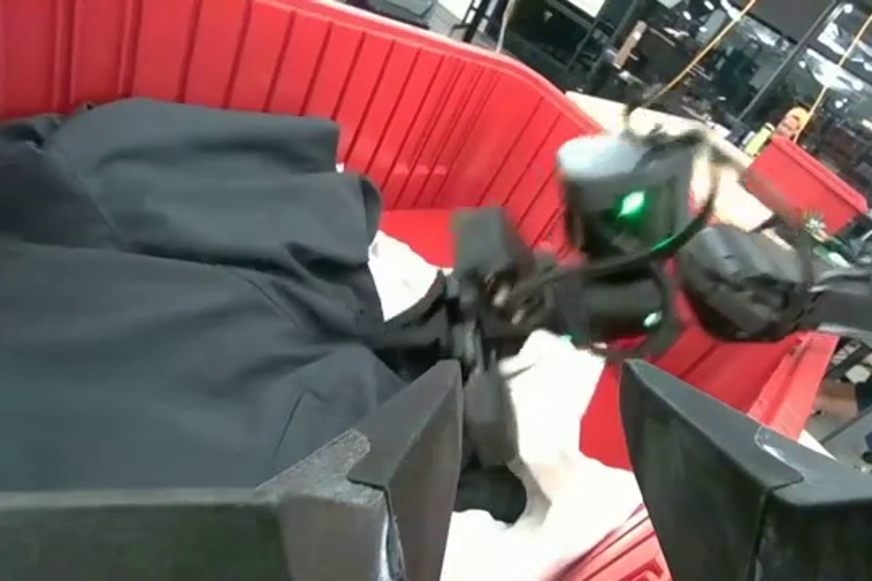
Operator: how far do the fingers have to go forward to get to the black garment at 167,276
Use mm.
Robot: 151 mm.
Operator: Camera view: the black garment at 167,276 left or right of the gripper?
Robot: Left.
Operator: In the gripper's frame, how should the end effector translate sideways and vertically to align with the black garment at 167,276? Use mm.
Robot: 174 mm to the left, 24 mm down.
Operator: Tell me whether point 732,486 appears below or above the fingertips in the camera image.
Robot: Below.
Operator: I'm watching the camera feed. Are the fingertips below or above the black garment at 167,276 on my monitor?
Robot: Below.
